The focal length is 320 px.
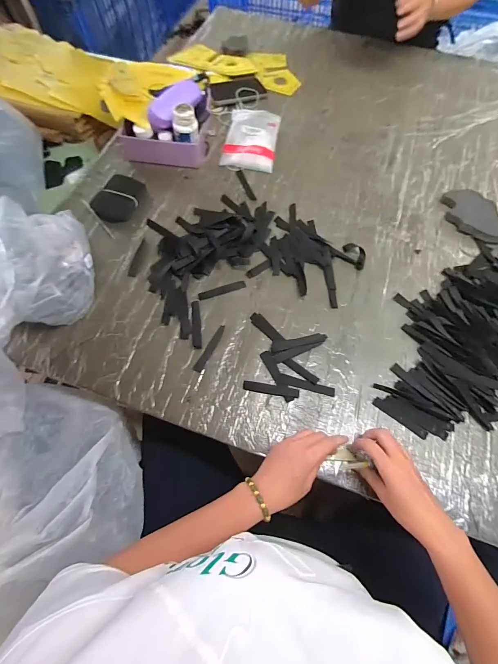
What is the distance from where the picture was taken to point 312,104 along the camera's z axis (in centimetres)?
84.8

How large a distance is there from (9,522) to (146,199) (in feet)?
1.999

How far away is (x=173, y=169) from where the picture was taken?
73.7cm

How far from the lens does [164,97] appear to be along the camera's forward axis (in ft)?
2.256

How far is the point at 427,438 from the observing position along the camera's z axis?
50.1cm

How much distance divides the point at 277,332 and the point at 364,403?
185 mm

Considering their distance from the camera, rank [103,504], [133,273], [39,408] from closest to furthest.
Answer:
[103,504], [39,408], [133,273]

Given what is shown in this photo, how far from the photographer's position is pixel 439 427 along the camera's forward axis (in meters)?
0.507

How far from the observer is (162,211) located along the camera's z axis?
68.0 cm

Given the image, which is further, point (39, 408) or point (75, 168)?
point (75, 168)

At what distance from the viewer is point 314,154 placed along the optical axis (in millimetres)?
771

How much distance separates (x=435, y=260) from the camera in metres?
0.649

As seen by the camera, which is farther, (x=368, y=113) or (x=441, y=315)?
(x=368, y=113)

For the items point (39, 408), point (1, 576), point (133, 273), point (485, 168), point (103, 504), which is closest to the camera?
point (1, 576)

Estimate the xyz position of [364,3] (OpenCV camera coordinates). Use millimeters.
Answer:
(326, -932, 920)

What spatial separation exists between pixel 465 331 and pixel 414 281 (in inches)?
5.13

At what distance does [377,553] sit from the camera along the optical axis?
2.862 ft

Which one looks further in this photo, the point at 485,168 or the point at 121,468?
the point at 485,168

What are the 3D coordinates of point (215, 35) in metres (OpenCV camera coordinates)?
(-0.101, -0.890, 0.975)

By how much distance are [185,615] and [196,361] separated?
1.179ft

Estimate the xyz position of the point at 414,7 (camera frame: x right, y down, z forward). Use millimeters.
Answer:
(390, -766, 765)

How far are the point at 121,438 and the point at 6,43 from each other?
107.2 centimetres

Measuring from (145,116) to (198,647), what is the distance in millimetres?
841
